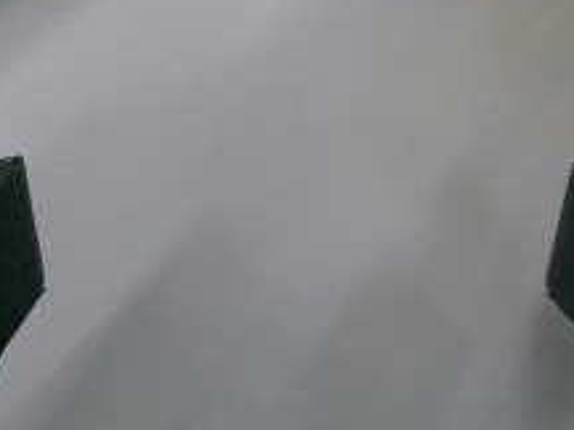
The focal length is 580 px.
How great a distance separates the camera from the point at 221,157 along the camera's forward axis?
13.7cm

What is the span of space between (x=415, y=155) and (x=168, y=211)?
0.193 ft

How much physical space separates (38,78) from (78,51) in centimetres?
1.3

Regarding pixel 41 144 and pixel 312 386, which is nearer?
pixel 312 386

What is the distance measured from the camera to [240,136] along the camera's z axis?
13.9cm

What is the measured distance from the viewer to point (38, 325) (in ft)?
0.396

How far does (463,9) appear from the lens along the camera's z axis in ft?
0.505

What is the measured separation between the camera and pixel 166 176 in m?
0.135

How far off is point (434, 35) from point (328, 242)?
0.065m

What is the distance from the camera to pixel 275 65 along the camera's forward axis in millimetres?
148

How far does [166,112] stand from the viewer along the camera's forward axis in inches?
5.61

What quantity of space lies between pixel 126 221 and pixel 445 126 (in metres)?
0.078

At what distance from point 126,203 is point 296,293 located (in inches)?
1.76

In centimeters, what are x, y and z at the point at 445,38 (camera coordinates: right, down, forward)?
(4.1, -4.6, 15.0)

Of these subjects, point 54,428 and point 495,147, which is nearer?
point 54,428

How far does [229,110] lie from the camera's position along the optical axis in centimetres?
14.3

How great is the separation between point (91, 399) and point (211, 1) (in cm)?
10.7

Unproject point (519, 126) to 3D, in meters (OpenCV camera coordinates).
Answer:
(0.055, -0.021, 0.139)

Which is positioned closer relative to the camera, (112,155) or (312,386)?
(312,386)

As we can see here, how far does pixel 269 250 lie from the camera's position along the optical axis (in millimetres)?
127

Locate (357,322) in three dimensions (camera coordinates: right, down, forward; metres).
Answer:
(0.014, 0.022, 0.120)
